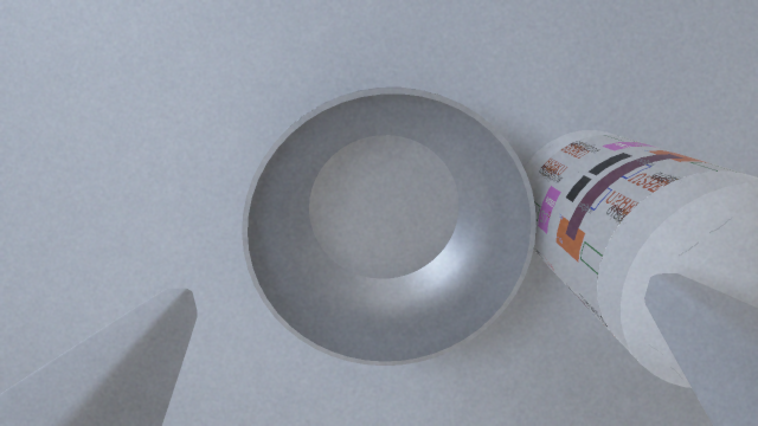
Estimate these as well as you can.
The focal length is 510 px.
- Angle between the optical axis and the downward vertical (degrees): 18
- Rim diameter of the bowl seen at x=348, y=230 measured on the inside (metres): 0.106
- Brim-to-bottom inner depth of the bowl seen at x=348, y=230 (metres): 0.037
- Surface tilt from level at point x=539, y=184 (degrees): 90
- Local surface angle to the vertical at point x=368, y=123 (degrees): 52
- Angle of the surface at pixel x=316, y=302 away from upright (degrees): 32
